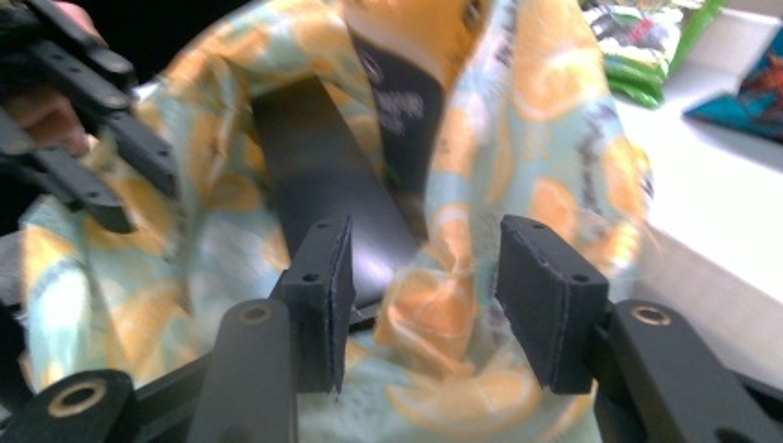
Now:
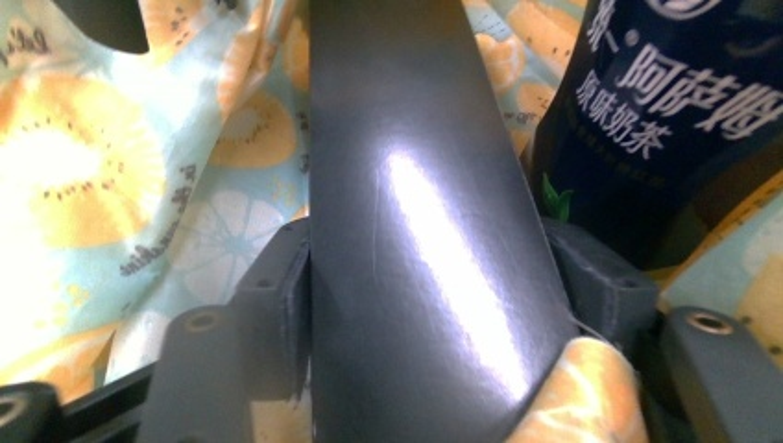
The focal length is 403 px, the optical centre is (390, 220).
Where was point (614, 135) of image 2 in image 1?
[390, 130]
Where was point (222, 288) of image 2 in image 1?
[229, 282]
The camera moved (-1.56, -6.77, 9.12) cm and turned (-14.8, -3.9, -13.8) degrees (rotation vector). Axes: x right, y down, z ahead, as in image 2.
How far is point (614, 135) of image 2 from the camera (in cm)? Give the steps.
In image 1: (390, 130)
Lens distortion: small
Corrected for the turn = (390, 130) rotated by (14.8, 3.9, 13.8) degrees = (456, 18)
Disparity in x = 456 - 614 = -158 px
Pixels from centre = 456 - 390 = 66 px
Depth = (focal length * move right - pixels from centre * move ahead) / disparity = (403 * (-1.56) - 66 * 9.12) / (-158) = (-628.68 - 601.92) / (-158) = -1230.6 / (-158) = 7.8 cm
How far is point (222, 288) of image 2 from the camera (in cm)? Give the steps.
In image 1: (229, 282)
Lens distortion: small
Corrected for the turn = (229, 282) rotated by (14.8, 3.9, 13.8) degrees = (262, 142)
Disparity in y = 142 - 288 = -146 px
Pixels from centre = 142 - 220 = -78 px
Depth = (focal length * move down - pixels from centre * move ahead) / disparity = (403 * (-6.77) - (-78) * 9.12) / (-146) = (-2728.31 - (-711.36)) / (-146) = -2016.95 / (-146) = 13.8 cm
